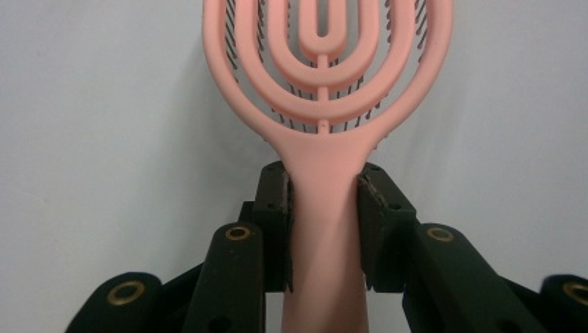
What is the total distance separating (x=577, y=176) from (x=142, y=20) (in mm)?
238

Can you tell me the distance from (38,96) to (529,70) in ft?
0.859

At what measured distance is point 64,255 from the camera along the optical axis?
0.146m

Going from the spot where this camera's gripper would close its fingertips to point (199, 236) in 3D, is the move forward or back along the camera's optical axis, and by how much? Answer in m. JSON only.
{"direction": "forward", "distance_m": 0.029}

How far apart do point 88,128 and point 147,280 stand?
137 mm

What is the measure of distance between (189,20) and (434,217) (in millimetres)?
167

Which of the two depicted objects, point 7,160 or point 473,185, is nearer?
point 473,185

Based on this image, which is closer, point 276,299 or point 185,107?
point 276,299

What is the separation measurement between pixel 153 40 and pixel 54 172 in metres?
0.089

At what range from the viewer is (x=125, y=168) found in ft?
0.505

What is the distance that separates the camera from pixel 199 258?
14.0 cm

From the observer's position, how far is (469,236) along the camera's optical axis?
13.3 centimetres

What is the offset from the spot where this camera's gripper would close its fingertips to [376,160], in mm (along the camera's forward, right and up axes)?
(31, 30, 10)

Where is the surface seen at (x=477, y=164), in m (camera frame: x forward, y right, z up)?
(0.139, 0.086, 0.001)

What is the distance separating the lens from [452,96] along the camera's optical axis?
148 mm

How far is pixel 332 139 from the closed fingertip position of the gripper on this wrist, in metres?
0.031

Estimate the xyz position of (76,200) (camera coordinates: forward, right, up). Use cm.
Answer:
(15.2, -11.1, -1.7)

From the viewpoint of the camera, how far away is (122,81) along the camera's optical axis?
0.166m

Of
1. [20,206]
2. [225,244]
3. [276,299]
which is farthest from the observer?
[20,206]

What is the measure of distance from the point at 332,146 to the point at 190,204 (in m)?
0.089

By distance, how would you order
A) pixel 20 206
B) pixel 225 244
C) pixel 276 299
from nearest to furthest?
1. pixel 225 244
2. pixel 276 299
3. pixel 20 206

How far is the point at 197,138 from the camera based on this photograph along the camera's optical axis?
0.154 metres

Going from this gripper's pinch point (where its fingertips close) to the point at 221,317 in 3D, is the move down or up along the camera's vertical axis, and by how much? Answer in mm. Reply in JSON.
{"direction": "down", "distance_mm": 17}

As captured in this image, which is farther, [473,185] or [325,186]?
[473,185]

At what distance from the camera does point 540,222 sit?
0.431 ft

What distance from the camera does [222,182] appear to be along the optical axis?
14.7 cm

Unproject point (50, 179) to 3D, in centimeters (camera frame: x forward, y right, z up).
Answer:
(15.6, -12.7, -0.7)
